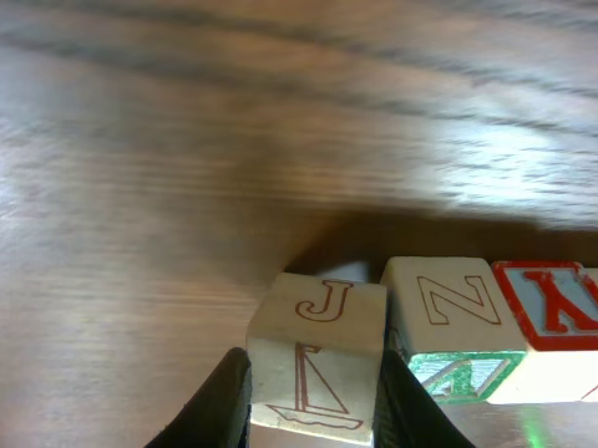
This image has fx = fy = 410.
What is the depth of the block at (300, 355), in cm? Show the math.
Actual size ≈ 2.8 cm
Edges: (249, 350), (378, 365)
Size in the image = √((378 - 249)² + (365 - 350)²) = 130 px
Depth = focal length · actual size / size in the image = 410 · 2.8 / 130 = 8.8 cm
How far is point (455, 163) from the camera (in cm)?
9.3
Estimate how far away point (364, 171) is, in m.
0.093
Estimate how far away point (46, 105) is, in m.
0.078
